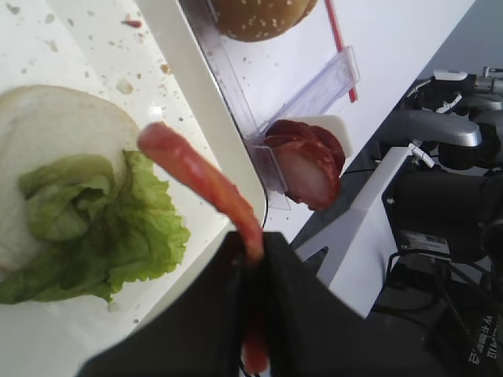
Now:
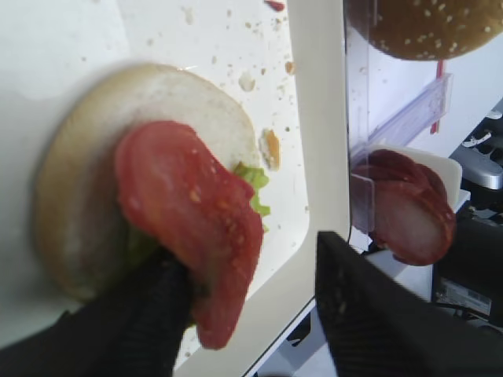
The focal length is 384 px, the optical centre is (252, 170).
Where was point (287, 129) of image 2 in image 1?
[180, 119]
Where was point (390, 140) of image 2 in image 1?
[301, 113]
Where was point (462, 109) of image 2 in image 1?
[383, 75]
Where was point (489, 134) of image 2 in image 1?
[459, 96]
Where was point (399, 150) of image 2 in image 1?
[296, 118]
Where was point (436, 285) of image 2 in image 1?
[399, 239]
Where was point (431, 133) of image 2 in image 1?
[352, 101]
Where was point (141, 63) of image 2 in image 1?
[20, 87]
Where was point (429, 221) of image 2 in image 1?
[315, 168]
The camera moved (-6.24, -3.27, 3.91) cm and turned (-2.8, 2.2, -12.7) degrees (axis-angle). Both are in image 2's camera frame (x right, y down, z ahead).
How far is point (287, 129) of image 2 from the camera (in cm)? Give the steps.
Same point in image 1: (180, 119)
Lens distortion: small
Without the rotation = (180, 119) rotated by (2.8, -2.2, 12.7) degrees = (179, 83)
Disparity in x = 179 - 287 = -108 px
Pixels from centre = 179 - 252 = -73 px
Depth = (focal length * move right - pixels from centre * move ahead) / disparity = (384 * (-6.24) - (-73) * 3.91) / (-108) = (-2396.16 - (-285.43)) / (-108) = -2110.73 / (-108) = 19.5 cm
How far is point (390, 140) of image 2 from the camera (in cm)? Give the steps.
Same point in image 1: (301, 113)
Lens distortion: small
Without the rotation = (301, 113) rotated by (2.8, -2.2, 12.7) degrees = (300, 105)
Disparity in x = 300 - 390 = -90 px
Pixels from centre = 300 - 252 = 48 px
Depth = (focal length * move right - pixels from centre * move ahead) / disparity = (384 * (-6.24) - 48 * 3.91) / (-90) = (-2396.16 - 187.68) / (-90) = -2583.84 / (-90) = 28.7 cm
